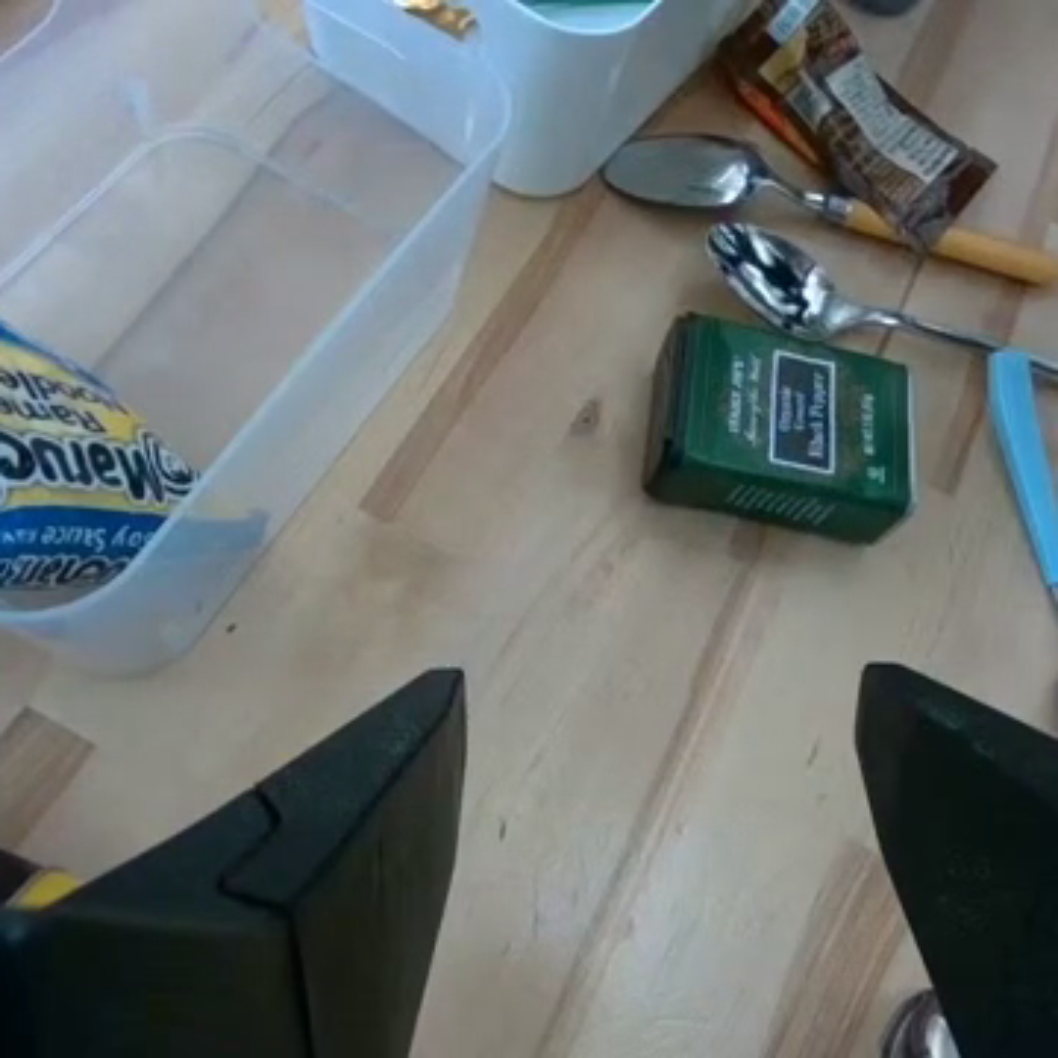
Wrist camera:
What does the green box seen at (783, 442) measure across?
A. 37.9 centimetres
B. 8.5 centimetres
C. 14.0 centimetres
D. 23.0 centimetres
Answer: B.
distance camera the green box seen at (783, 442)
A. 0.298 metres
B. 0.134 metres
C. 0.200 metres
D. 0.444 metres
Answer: A.
